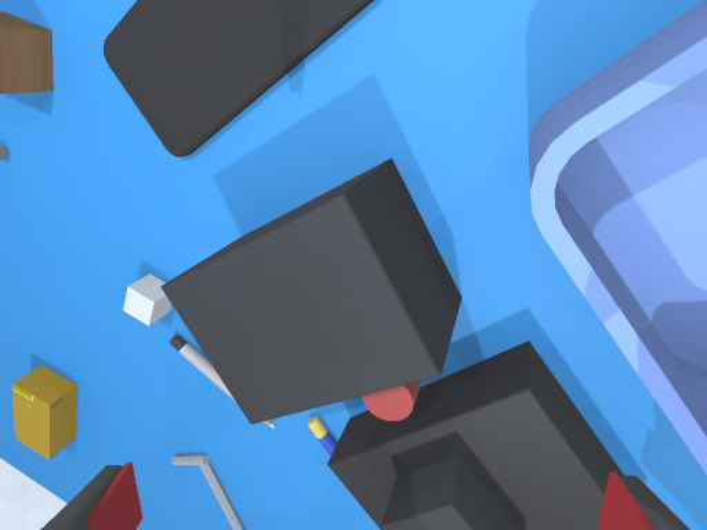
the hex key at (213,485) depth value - 36.0cm
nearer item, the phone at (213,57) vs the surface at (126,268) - the phone at (213,57)
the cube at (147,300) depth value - 28.4cm
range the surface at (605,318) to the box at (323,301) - 9.7cm
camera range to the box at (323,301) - 18.1cm
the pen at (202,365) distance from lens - 31.0cm
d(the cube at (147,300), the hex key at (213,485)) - 16.9cm
